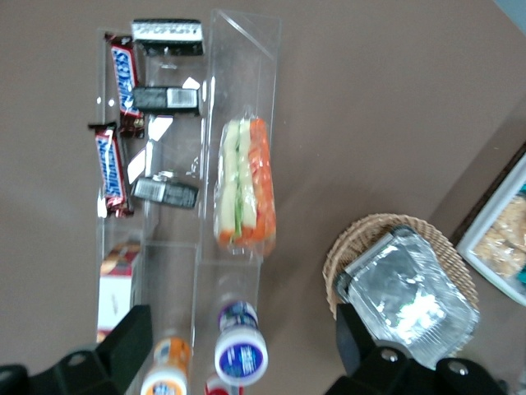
the sandwich near (244, 186) side-to-side offset from the gripper axis (mm): left by 12
Up/down to aim the jaws at the sandwich near (244, 186) (camera frame): up
the sandwich near (244, 186) z-depth (mm): 302
